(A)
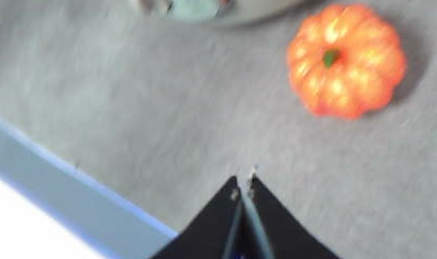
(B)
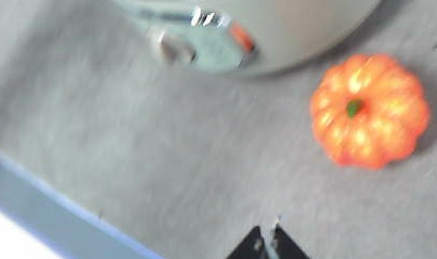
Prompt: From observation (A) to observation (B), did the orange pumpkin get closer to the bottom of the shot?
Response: Yes

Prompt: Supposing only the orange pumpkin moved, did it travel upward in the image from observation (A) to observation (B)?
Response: No

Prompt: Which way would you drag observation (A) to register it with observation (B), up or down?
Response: Down

